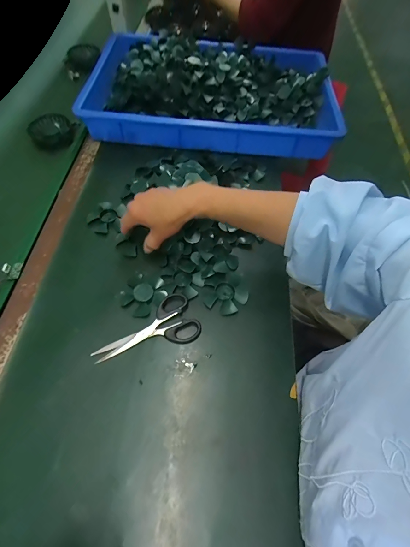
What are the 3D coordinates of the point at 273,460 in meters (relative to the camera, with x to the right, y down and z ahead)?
(0.083, 0.226, 0.343)

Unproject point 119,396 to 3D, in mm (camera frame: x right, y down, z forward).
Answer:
(-114, 164, 377)

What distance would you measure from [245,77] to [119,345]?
0.78 meters

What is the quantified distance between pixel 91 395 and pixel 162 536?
0.17 meters

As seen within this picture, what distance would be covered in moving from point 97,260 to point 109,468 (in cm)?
29.4

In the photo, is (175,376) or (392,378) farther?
(175,376)

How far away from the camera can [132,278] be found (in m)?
0.47

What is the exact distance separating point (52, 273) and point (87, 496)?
0.30 meters

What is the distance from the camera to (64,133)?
0.64 m

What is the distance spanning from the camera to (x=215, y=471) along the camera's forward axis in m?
0.34

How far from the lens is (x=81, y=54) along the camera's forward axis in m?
0.82

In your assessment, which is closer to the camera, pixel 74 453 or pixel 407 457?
pixel 407 457

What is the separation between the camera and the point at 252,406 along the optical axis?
0.38m

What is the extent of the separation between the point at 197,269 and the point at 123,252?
134 millimetres

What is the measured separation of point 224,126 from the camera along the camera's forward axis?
0.58 meters

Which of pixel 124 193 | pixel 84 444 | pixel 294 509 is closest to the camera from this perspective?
pixel 294 509

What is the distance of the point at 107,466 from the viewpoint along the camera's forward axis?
1.122 ft

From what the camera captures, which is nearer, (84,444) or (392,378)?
(392,378)

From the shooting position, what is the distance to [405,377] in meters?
0.22

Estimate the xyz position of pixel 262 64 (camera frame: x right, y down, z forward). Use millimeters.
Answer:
(148, -541, 735)

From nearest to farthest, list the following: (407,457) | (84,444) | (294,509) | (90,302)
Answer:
(407,457) < (294,509) < (84,444) < (90,302)

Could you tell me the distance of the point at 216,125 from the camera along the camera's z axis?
577 mm

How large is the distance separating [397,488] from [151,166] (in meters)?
0.59
